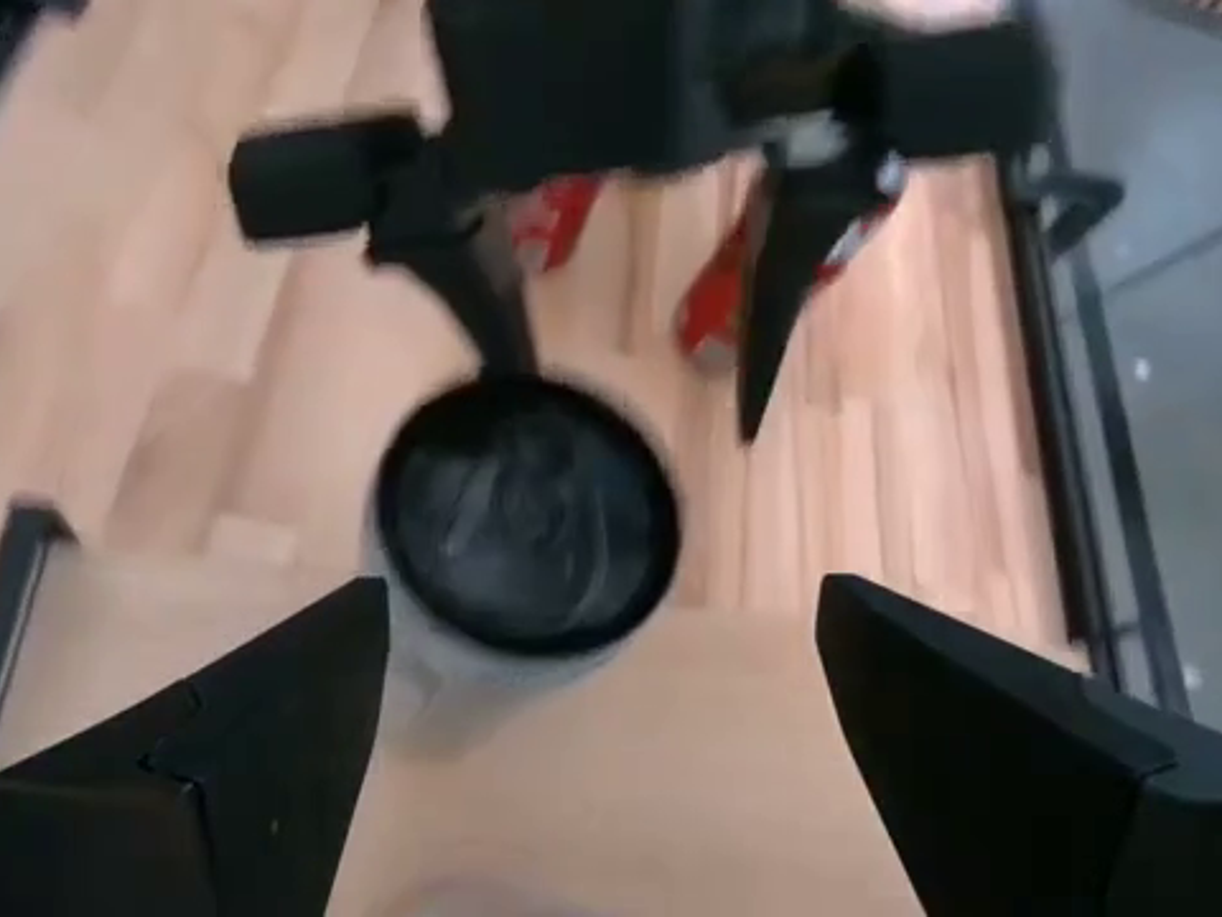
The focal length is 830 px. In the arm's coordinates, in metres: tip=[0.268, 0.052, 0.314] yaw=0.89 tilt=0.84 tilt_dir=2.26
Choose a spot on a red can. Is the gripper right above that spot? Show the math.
Red can: at (551, 212)
Going straight down, the gripper lands at: (444, 764)
Offset right in the image ≈ 0.054 m
Offset up in the image ≈ 0.313 m
Image right, in the arm's axes = (cos(yaw), sin(yaw)) = (cos(0.89), sin(0.89)) = (0.629, 0.777)
Image up, in the arm's axes = (-sin(yaw), cos(yaw)) = (-0.777, 0.629)
Move = offset right · image right + offset up · image up = 0.054 · (0.629, 0.777) + 0.313 · (-0.777, 0.629) = (-0.209, 0.239) m
Target = tip + move = (0.268, 0.052) + (-0.209, 0.239) = (0.059, 0.291) m
Distance to move = √((-0.209)² + 0.239²) = 0.317 m
Lined up (within 0.02 m)? 0.317 ≥ 0.02, so no
